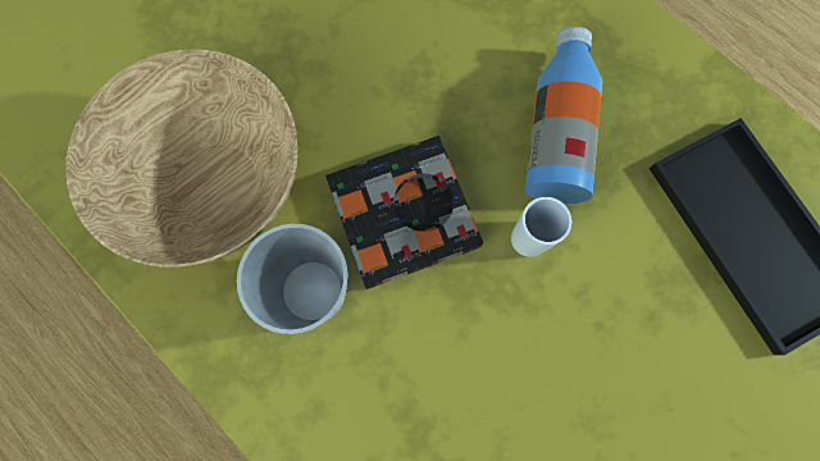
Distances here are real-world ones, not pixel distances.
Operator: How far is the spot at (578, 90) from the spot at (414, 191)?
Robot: 0.161 metres
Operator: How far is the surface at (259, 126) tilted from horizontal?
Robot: 49°
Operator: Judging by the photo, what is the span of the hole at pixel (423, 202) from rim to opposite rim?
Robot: 0.052 metres
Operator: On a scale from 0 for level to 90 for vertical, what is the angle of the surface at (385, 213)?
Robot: 0°
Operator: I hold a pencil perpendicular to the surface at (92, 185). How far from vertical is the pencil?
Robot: 64°
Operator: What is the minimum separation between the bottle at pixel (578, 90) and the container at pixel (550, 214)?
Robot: 0.017 metres
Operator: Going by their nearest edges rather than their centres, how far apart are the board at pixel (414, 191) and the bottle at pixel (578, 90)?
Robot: 0.050 metres
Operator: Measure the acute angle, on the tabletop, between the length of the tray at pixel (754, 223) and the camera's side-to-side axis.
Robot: 62°
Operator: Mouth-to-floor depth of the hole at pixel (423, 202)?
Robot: 0.013 metres
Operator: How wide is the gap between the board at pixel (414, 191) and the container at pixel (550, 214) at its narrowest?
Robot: 0.026 metres
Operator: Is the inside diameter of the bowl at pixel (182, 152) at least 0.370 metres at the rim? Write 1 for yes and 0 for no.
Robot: 0
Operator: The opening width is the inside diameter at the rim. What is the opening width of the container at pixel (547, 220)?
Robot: 0.034 metres
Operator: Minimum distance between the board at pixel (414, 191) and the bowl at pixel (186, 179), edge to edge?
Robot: 0.035 metres
